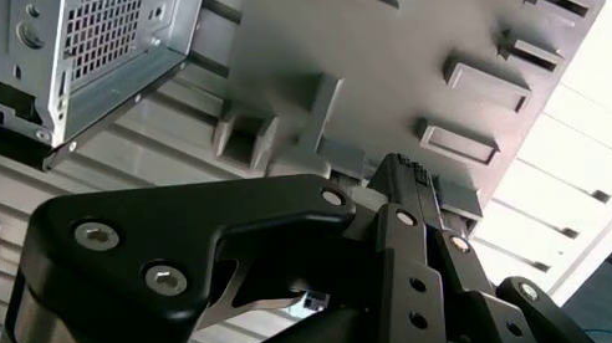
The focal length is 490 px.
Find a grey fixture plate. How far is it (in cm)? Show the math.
Pixel: (431, 19)
Edges: (243, 4), (557, 81)
Size in the image = √((557 - 243)² + (81 - 4)²) = 323 px
True size ≈ 21.8 cm
Distance = focal length × true size / size in the image = 490 × 21.8 / 323 = 33.1 cm
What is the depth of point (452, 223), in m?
0.343
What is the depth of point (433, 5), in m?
0.316
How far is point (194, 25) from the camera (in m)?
0.327
